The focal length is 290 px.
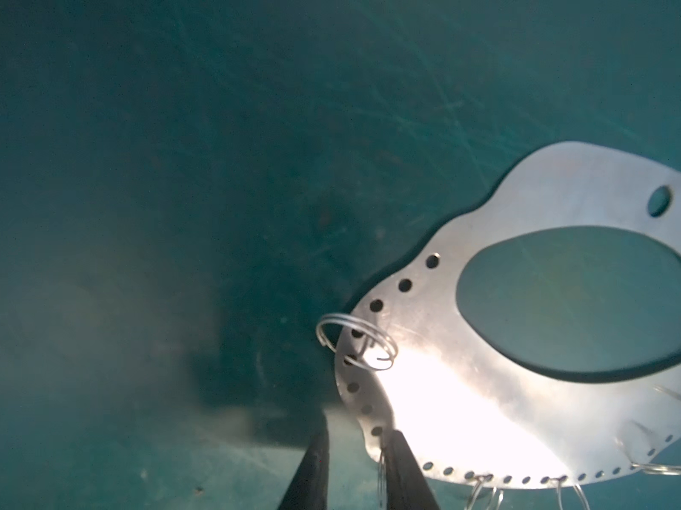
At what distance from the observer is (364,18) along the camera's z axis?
0.066 meters

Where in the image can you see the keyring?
(551,195)

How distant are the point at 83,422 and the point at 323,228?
0.085 meters

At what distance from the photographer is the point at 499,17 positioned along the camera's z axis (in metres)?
0.068

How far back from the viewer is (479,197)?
78mm

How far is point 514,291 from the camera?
8.7cm

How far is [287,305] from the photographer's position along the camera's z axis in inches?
3.13

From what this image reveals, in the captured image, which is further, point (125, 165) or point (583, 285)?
point (583, 285)

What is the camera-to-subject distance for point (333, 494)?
0.327ft

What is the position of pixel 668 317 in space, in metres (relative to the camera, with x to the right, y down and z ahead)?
(0.122, 0.021, 0.098)

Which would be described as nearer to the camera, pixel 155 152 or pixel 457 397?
pixel 155 152

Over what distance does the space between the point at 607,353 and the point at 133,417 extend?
0.161 metres

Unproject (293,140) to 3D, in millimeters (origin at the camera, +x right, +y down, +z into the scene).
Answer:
(-11, -24, 70)

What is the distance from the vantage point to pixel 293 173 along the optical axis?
72mm

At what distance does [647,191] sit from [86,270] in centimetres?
15.5

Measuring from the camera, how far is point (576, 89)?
0.074 metres

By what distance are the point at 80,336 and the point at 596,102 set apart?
14.5 cm
